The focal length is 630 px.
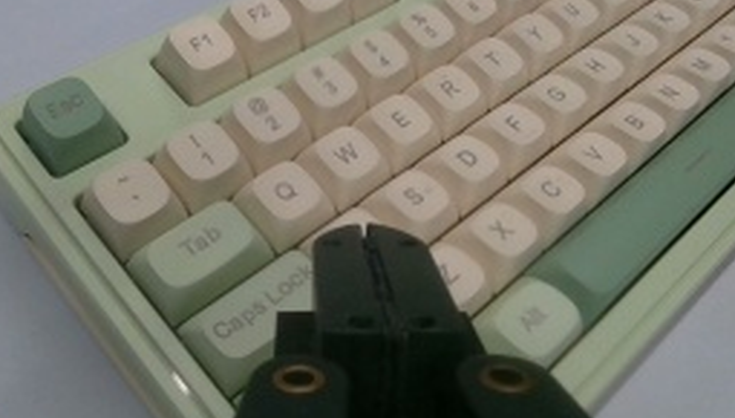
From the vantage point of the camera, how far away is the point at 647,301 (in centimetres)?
15.0

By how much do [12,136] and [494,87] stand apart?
0.406 ft

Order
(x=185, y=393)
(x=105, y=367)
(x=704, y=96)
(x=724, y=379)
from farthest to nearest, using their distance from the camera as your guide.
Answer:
(x=704, y=96)
(x=724, y=379)
(x=105, y=367)
(x=185, y=393)

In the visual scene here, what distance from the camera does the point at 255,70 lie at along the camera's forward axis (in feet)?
0.547

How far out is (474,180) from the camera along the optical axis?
0.154m

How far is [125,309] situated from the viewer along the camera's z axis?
0.125 meters

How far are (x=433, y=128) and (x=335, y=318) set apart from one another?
96 mm

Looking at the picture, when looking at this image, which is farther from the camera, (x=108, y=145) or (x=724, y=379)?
(x=724, y=379)

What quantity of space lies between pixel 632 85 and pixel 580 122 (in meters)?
0.027

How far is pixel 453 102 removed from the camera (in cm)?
16.9

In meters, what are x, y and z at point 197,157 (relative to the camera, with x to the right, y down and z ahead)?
(-0.039, -0.012, 0.139)

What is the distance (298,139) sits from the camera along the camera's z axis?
152mm

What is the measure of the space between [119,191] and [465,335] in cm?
8.6

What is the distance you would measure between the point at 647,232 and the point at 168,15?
166 mm

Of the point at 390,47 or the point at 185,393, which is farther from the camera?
the point at 390,47

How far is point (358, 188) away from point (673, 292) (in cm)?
7.8

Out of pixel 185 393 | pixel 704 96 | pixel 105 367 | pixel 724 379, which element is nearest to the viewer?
pixel 185 393

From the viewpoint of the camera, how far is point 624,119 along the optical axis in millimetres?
177

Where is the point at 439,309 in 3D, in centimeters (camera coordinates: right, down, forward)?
(0.9, 1.3, 8.0)

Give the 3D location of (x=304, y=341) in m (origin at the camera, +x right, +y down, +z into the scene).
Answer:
(-0.009, 0.018, 0.084)

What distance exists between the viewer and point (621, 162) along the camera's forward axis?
166mm

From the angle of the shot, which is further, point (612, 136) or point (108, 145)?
point (612, 136)

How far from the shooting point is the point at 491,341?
13.3 cm
